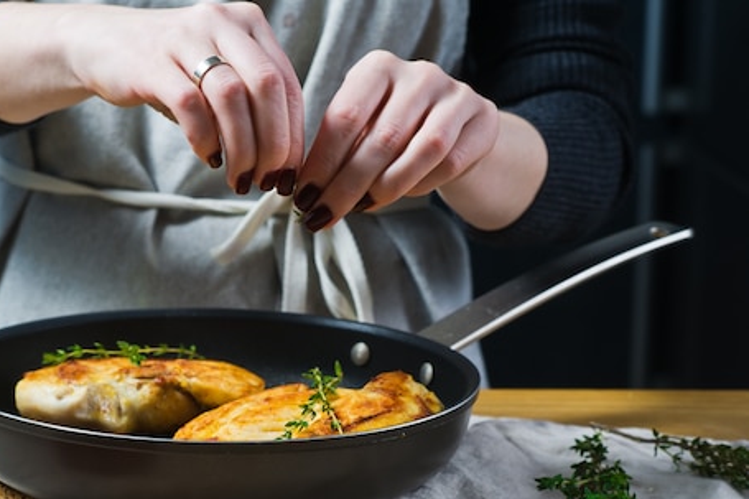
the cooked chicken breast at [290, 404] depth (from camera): 1057 millimeters.
